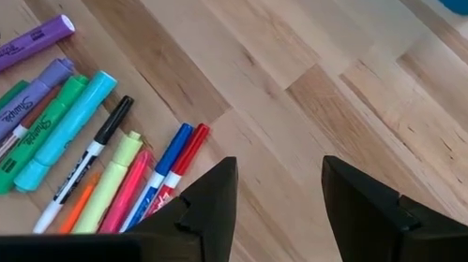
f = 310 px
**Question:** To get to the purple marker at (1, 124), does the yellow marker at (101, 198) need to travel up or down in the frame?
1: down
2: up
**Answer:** 2

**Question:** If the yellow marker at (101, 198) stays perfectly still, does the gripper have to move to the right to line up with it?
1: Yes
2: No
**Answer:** 2

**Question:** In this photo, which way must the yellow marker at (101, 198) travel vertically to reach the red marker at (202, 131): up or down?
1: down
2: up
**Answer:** 2

